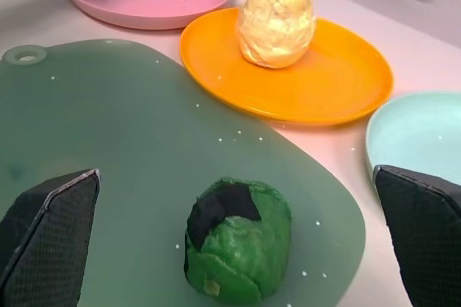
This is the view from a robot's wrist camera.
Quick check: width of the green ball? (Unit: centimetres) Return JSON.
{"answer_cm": 4.9}
